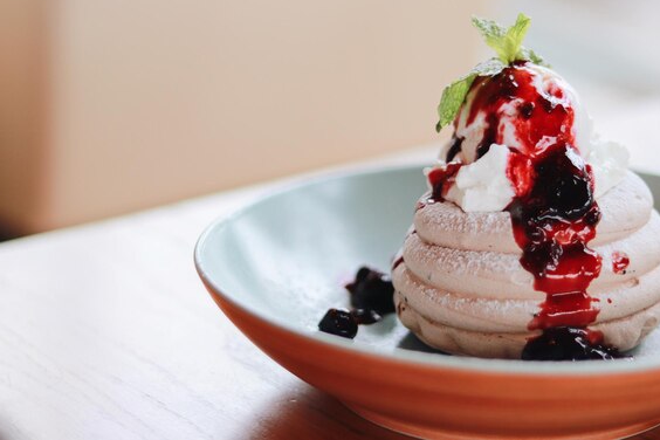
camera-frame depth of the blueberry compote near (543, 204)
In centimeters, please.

The z-distance from the camera to the blueberry compote near (543, 204) is 46.5 cm.

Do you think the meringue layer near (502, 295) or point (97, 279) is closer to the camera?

Between the meringue layer near (502, 295) and point (97, 279), the one more in the foreground is the meringue layer near (502, 295).

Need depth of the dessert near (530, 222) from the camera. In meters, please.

The dessert near (530, 222) sits 0.460 m from the camera.

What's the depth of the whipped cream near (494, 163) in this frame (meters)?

Relative to the camera, the whipped cream near (494, 163) sits at a depth of 0.472 m.

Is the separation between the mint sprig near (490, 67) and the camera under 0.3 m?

no

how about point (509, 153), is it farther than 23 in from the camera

no

